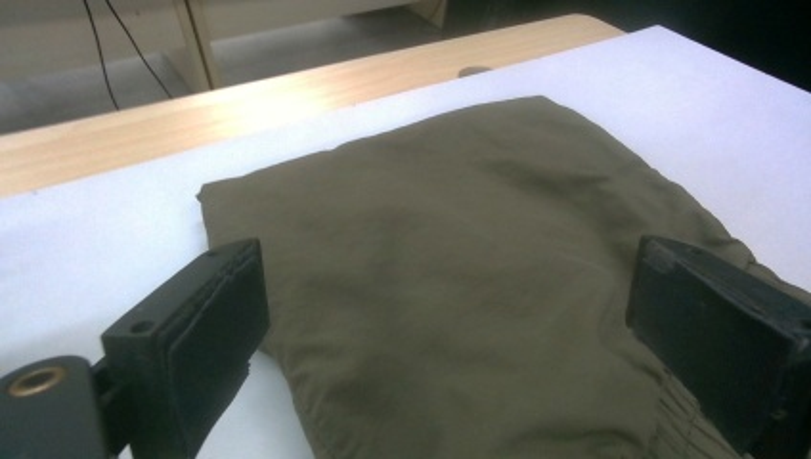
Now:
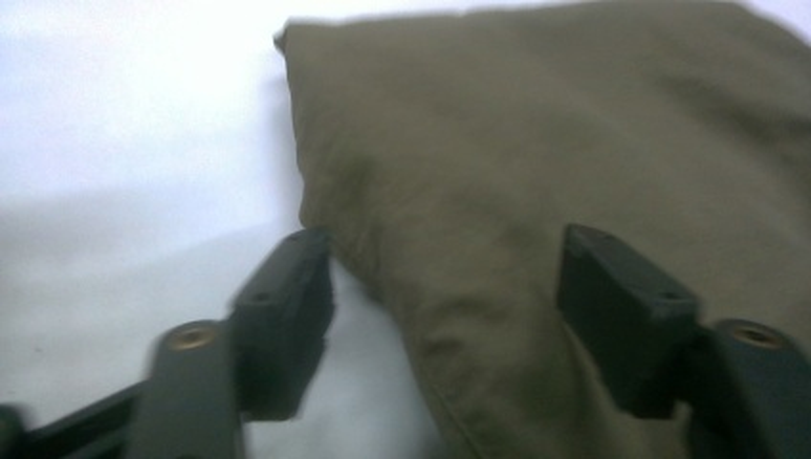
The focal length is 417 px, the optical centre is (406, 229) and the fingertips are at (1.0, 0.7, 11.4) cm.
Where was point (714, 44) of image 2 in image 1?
[522, 134]
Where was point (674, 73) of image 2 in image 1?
[493, 159]
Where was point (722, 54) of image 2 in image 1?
[527, 140]
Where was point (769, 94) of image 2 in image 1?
[561, 163]
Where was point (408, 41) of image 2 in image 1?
[286, 180]
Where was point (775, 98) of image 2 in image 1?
[565, 165]
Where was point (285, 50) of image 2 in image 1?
[202, 203]
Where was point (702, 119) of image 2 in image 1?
[519, 187]
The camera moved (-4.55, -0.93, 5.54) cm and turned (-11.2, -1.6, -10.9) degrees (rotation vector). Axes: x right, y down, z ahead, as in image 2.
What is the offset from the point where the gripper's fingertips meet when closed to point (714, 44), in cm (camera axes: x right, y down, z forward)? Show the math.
Same point in image 1: (522, 134)
Lens distortion: small
Without the rotation = (522, 134) rotated by (11.2, 1.6, 10.9) degrees = (567, 70)
Disparity in x = 567 - 714 = -147 px
Pixels from centre = 567 - 406 = 161 px
Depth = (focal length * move right - pixels from centre * move ahead) / disparity = (417 * (-4.55) - 161 * 5.54) / (-147) = (-1897.35 - 891.94) / (-147) = -2789.29 / (-147) = 19.0 cm
Right of the camera ~ 14.2 cm
Down from the camera ~ -8.5 cm
Offset = (right, down, depth) - fingertips = (14.2, -8.5, 19.0) - (1.0, 0.7, 11.4) = (13.2, -9.2, 7.6) cm
Between the fingers? no
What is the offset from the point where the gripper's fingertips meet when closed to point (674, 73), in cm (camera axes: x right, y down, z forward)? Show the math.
Same point in image 1: (493, 159)
Lens distortion: small
Without the rotation = (493, 159) rotated by (11.2, 1.6, 10.9) degrees = (530, 91)
Disparity in x = 530 - 674 = -144 px
Pixels from centre = 530 - 406 = 124 px
Depth = (focal length * move right - pixels from centre * move ahead) / disparity = (417 * (-4.55) - 124 * 5.54) / (-144) = (-1897.35 - 686.96) / (-144) = -2584.31 / (-144) = 17.9 cm
Right of the camera = (x - centre x) * depth / focal length = (674 - 406) * 17.9 / 417 = 11.5 cm
Down from the camera = (y - centre y) * depth / focal length = (73 - 229) * 17.9 / 417 = -6.7 cm
Offset = (right, down, depth) - fingertips = (11.5, -6.7, 17.9) - (1.0, 0.7, 11.4) = (10.5, -7.4, 6.5) cm
Between the fingers? no
